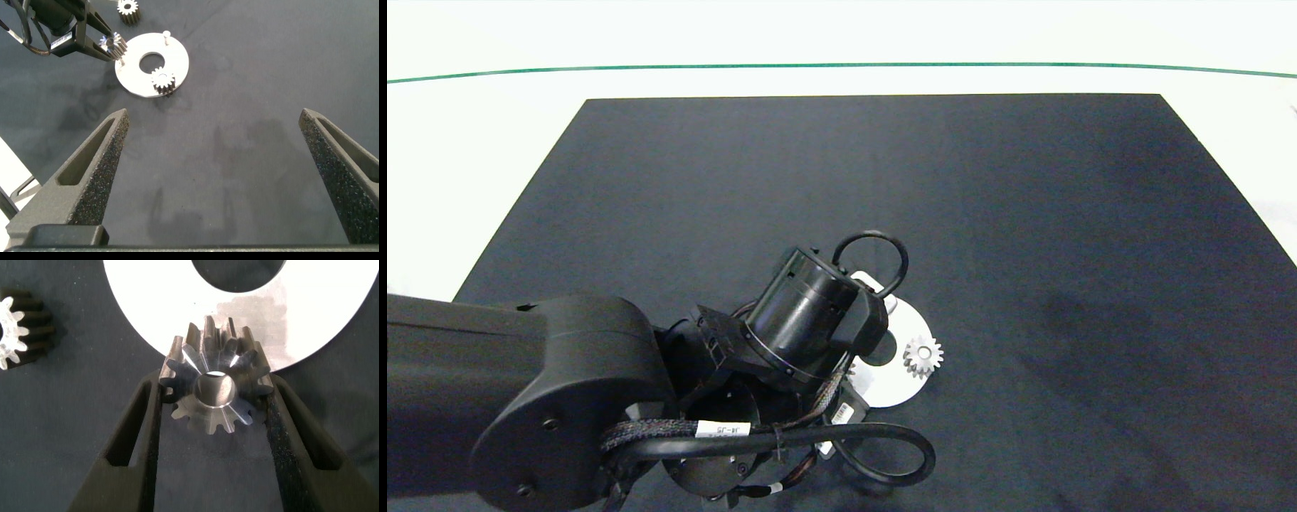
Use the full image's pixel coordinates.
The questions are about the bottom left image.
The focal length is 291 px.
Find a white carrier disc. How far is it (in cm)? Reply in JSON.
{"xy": [151, 283], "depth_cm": 15.0}
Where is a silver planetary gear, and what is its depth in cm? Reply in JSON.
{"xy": [213, 386], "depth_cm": 11.4}
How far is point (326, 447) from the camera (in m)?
0.08
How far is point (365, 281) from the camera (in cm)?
14.4
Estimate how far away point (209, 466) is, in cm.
18.4
